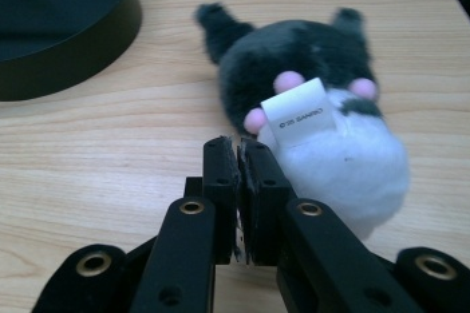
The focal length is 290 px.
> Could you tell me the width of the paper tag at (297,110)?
~17 mm.
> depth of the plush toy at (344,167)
~76 mm.
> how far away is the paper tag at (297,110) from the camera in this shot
~81 mm.
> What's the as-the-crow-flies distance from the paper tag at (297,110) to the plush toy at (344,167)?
~20 mm.
